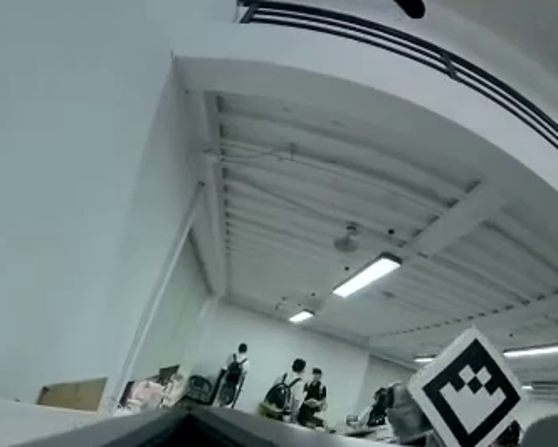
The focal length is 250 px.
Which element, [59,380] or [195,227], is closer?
[59,380]

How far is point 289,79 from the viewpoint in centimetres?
124.7

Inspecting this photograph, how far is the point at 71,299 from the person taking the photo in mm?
750

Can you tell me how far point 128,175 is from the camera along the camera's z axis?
3.428 ft

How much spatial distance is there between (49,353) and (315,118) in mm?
1966

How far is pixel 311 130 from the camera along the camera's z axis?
5.913 ft

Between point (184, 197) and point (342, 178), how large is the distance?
48.62 inches

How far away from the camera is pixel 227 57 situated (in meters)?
1.186

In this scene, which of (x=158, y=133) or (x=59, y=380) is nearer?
(x=59, y=380)

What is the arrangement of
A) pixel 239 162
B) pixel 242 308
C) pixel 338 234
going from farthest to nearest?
pixel 242 308 → pixel 338 234 → pixel 239 162

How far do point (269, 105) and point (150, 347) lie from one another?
2.624 meters

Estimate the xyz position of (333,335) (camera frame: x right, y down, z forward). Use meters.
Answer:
(1.311, 2.383, 5.435)

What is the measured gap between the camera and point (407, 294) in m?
3.496

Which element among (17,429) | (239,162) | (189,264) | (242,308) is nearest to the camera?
(17,429)

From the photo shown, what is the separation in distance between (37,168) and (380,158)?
193.9 cm

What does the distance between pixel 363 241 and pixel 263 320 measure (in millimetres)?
3432

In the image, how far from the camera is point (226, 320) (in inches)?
200.85

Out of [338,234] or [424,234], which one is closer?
[424,234]

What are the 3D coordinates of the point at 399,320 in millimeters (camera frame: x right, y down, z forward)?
(2213, 1587, 4397)

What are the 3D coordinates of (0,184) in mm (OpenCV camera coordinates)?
(-678, -154, 407)

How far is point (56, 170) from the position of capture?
0.603 meters

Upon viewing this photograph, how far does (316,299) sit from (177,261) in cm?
292.0

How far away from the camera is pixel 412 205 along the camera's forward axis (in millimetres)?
2149
